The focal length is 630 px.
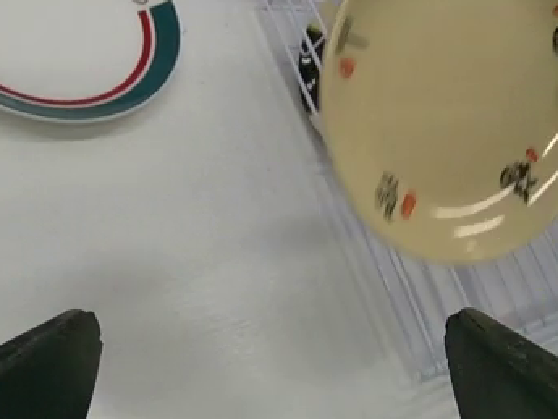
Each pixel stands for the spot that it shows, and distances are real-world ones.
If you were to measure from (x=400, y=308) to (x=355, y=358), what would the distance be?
6.8cm

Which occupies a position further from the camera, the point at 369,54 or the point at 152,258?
the point at 152,258

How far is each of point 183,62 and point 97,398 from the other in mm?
278

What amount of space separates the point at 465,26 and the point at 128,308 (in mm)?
262

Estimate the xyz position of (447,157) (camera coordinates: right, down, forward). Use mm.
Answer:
(76, -23, 286)

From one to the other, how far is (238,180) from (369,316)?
14.9 cm

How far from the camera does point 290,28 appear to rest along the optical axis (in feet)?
1.993

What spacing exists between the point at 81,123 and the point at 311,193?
0.614 feet

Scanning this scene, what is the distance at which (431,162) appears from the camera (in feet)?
0.928

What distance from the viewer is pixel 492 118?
0.958ft

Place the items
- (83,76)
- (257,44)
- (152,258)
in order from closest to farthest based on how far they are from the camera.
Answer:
(152,258) → (83,76) → (257,44)

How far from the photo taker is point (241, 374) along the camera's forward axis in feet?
1.389

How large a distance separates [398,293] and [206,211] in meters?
0.177

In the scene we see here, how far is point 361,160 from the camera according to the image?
0.856ft

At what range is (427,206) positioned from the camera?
28.2 cm

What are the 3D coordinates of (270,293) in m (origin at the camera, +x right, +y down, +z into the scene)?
(-0.006, 0.062, 0.464)

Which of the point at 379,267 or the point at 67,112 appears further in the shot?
the point at 379,267

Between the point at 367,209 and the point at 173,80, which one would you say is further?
the point at 173,80

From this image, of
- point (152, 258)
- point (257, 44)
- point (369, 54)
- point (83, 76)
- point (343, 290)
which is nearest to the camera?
point (369, 54)

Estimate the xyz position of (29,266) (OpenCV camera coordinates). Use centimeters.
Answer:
(-15.2, 3.5, 38.9)

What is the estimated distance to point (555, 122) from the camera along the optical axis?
297mm

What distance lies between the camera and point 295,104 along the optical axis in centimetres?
56.3

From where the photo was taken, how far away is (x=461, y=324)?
0.137 m
